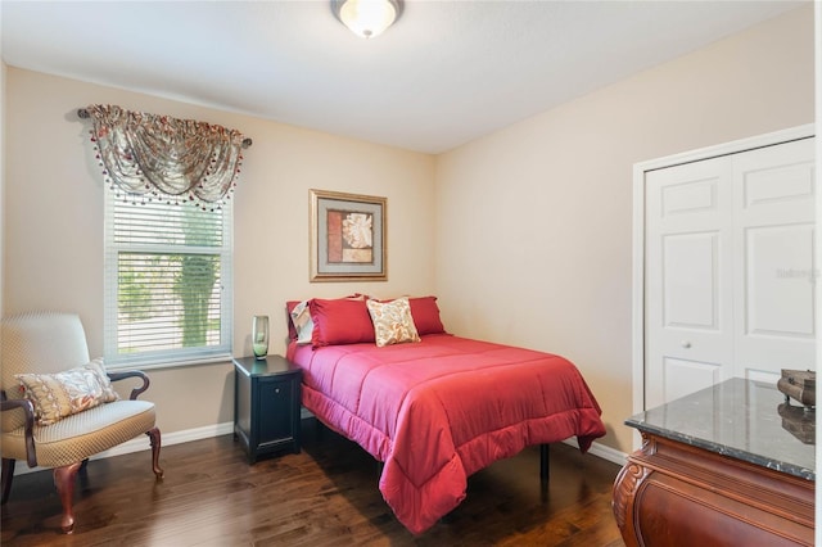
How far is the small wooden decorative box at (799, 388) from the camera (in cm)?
135.2
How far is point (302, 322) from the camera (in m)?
3.396
